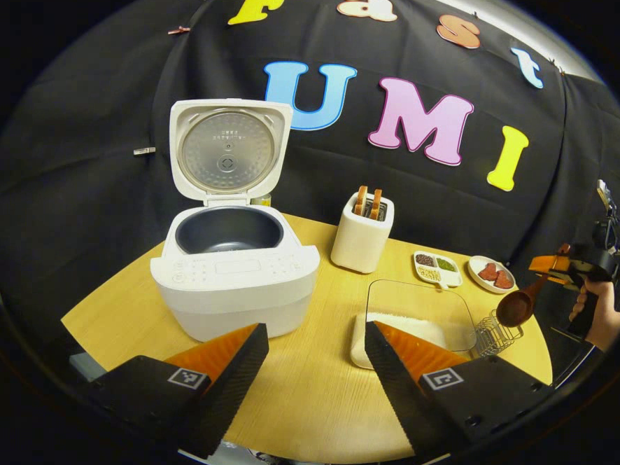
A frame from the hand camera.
Could you tell me how far apart the rice tray at pixel column 417, row 304 and the toaster at pixel column 361, row 233 really are?
24.6 centimeters
Let me know the depth of the rice cooker at pixel column 231, row 276.
23.6 centimeters
Let's figure out how wide the toaster at pixel column 361, row 233 is.
12.4 centimeters
I'd like the distance from the camera to the toaster at pixel column 361, row 233.
50.8 centimeters
